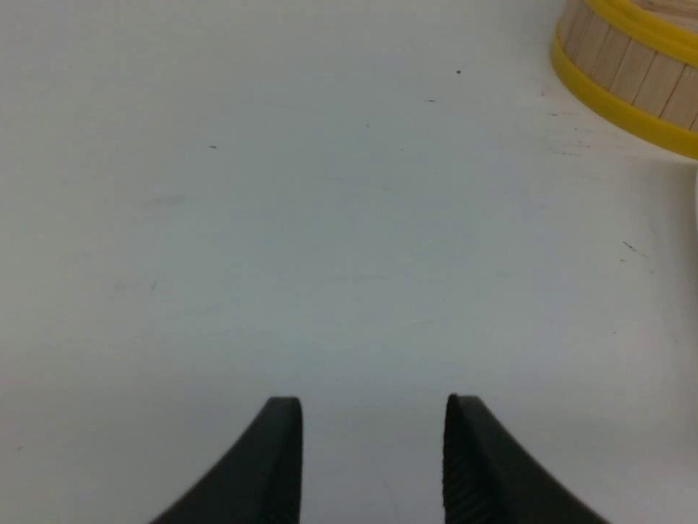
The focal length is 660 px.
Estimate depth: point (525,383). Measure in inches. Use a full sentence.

Along the camera's viewing axis, point (525,383) is 10.3 inches out.

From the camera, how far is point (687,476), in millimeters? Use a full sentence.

The estimated depth of point (687,476) from the camera is 239 millimeters.

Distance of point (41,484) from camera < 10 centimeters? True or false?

false

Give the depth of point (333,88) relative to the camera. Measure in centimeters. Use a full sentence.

Point (333,88) is at a depth of 40.5 centimeters.

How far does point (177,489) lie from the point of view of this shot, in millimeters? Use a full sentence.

Seen from the camera, point (177,489) lies at a depth of 216 millimeters.

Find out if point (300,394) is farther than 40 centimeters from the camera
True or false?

false

